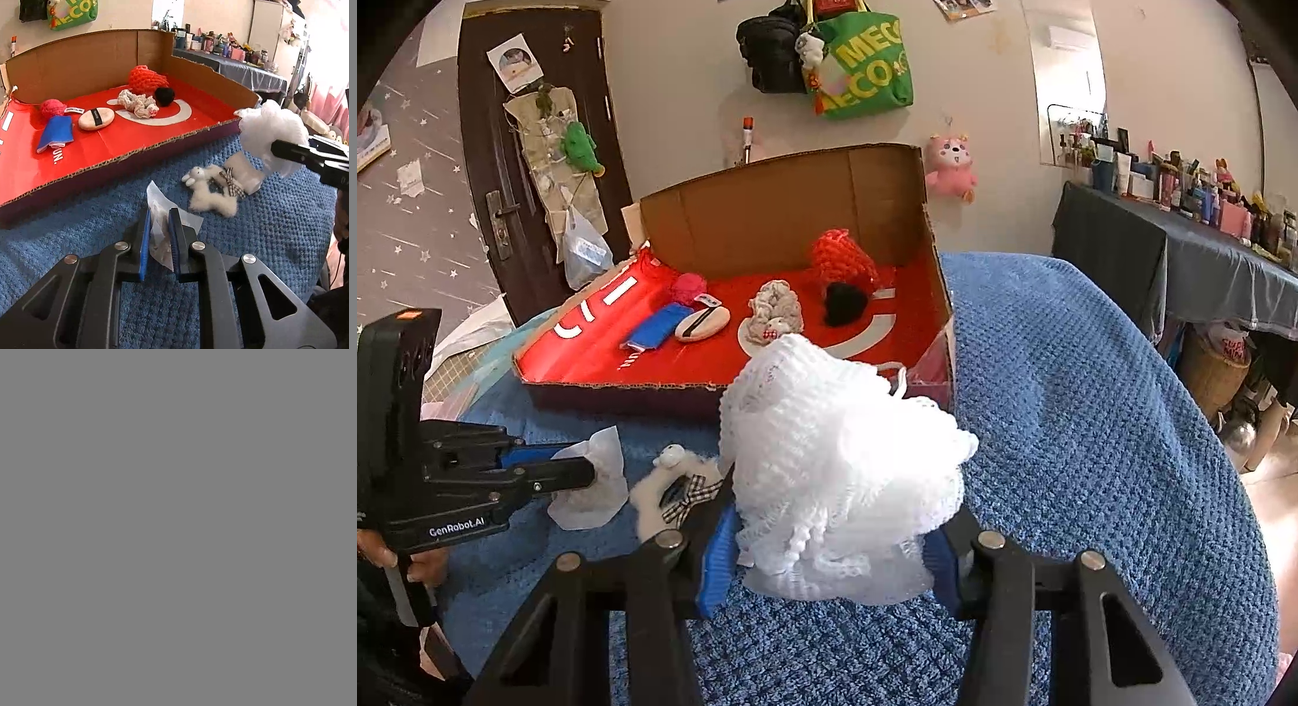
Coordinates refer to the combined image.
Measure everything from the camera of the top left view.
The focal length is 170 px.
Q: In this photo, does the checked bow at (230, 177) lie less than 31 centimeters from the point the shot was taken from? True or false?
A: true
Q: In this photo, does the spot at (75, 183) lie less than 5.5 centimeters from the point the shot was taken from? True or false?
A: false
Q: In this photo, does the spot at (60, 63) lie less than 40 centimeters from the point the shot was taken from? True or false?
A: true
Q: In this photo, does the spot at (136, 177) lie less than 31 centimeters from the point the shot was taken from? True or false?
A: true
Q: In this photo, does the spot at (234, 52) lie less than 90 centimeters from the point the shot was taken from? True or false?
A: false
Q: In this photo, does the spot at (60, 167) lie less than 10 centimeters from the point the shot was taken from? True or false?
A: false
